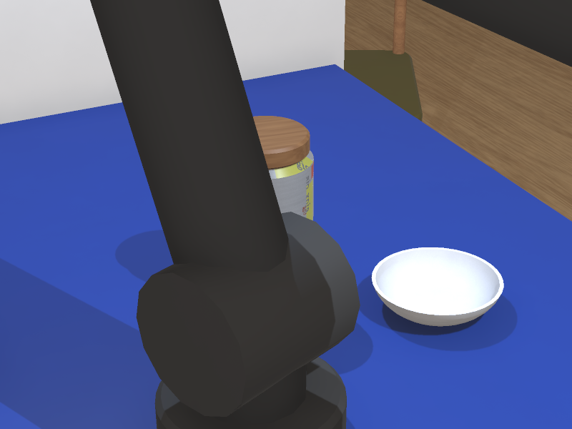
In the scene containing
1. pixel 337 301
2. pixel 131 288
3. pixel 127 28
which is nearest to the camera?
pixel 127 28

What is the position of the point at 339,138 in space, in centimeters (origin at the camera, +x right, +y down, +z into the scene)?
(5.5, -7.8, 117.6)

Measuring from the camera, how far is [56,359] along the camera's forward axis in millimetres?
831

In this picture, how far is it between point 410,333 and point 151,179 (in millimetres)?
277

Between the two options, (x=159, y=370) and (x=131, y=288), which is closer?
(x=159, y=370)

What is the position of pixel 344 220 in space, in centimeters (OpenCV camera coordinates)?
(5.2, 0.5, 101.8)

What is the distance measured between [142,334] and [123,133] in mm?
514

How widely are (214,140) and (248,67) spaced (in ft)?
2.219

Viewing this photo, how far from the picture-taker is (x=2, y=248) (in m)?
0.976

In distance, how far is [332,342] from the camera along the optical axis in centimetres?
71.4

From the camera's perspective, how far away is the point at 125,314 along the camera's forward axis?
2.898ft

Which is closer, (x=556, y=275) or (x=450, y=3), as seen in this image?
(x=450, y=3)

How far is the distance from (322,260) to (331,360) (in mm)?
153

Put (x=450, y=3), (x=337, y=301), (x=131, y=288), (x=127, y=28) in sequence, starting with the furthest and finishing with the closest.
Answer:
(x=131, y=288) > (x=337, y=301) > (x=127, y=28) > (x=450, y=3)

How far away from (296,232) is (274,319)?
67mm

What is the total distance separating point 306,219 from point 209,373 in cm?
11.7

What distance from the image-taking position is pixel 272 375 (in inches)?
26.51

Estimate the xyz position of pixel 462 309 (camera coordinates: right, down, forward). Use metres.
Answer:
(0.136, 0.073, 0.880)

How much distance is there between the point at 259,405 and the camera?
70.1 centimetres

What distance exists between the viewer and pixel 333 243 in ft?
2.323

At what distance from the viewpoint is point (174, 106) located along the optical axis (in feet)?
2.120

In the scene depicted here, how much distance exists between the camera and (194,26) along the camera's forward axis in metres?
0.642

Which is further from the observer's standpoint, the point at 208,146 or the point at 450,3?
the point at 208,146
